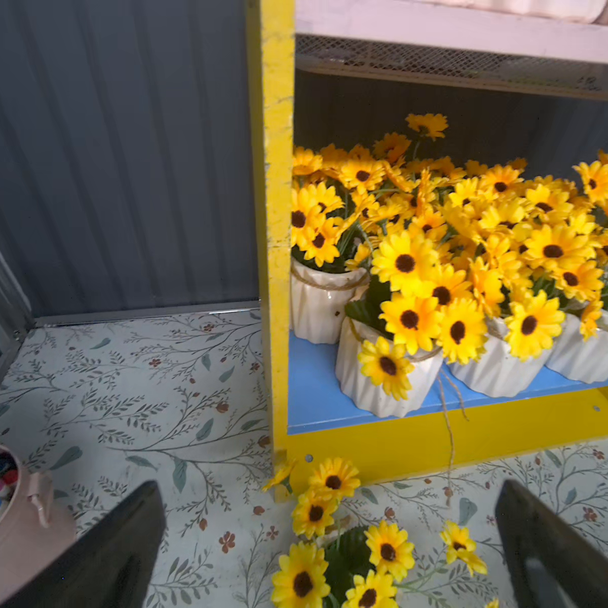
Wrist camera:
- how far the sunflower near x=387, y=541 from gripper fingers
Answer in a sentence.
- From the fingertips, the distance to the sunflower near x=387, y=541 comes to 19.5 centimeters.
- Is the robot's tool lined up with the white ribbed pot near x=367, y=395, allowing 5 centimeters of error? Write 1 for yes and 0 for no.
- 0
- what is distance of the white ribbed pot near x=367, y=395 to the camera
Answer in a sentence.
- Measured from the camera, the white ribbed pot near x=367, y=395 is 28.7 centimeters away.
